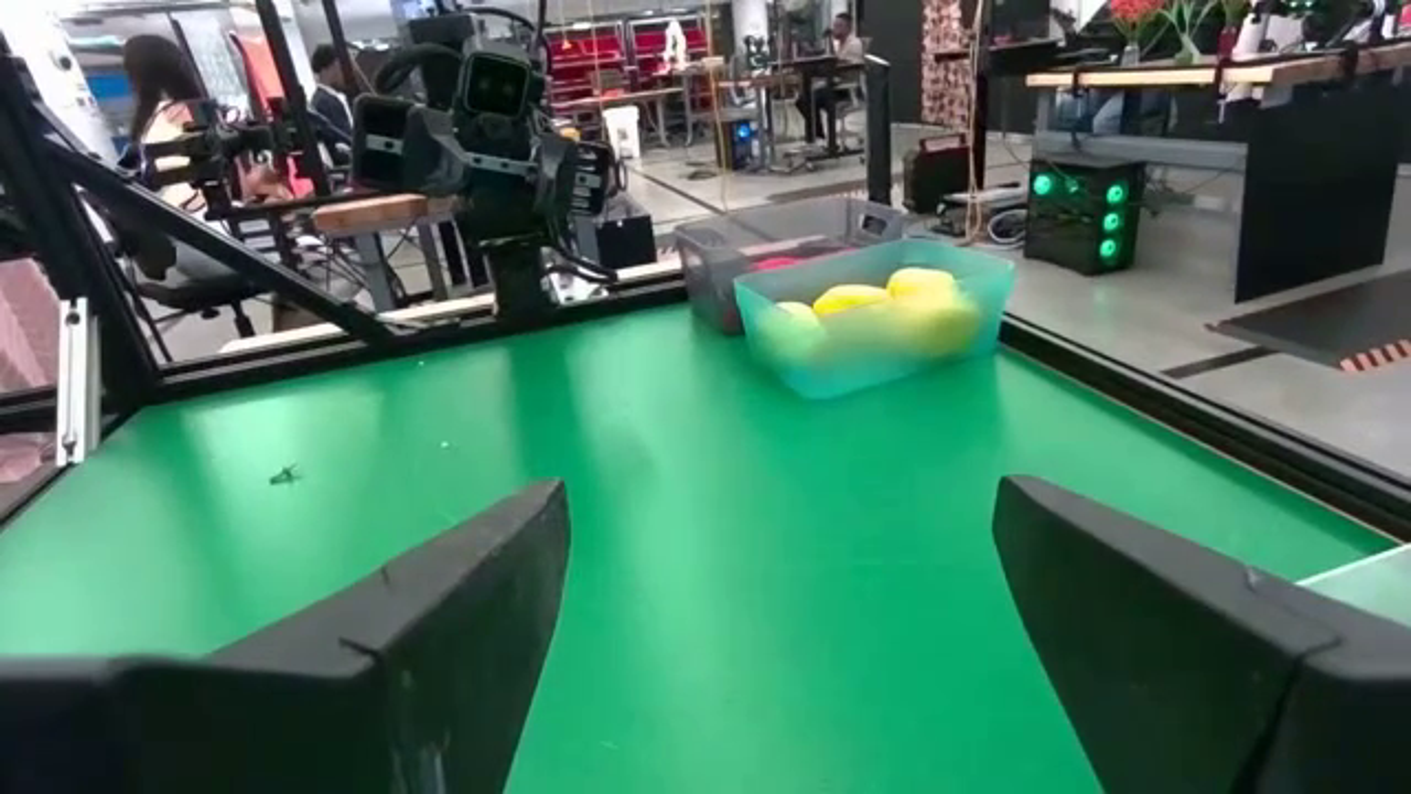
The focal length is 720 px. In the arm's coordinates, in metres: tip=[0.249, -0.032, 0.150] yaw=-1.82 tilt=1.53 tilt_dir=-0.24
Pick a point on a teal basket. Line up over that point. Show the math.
Teal basket: pixel (834, 353)
Going straight down, the gripper lands: below the picture
Gap right in the picture ≈ 0.073 m
Gap up in the picture ≈ 0.402 m
Picture right, in the arm's axes = (cos(yaw), sin(yaw)) = (cos(-1.82), sin(-1.82)) = (-0.247, -0.969)
Picture up, in the arm's axes = (-sin(yaw), cos(yaw)) = (0.969, -0.247)
Move = gap right * picture right + gap up * picture up = 0.073 * (-0.247, -0.969) + 0.402 * (0.969, -0.247) = (0.372, -0.170) m
Target = tip + move = (0.249, -0.032) + (0.372, -0.170) = (0.621, -0.202) m
Distance to move = sqrt(0.372^2 + (-0.170)^2) = 0.409 m
Lined up before moving (within 0.02 m)? 0.409 >= 0.02, so no
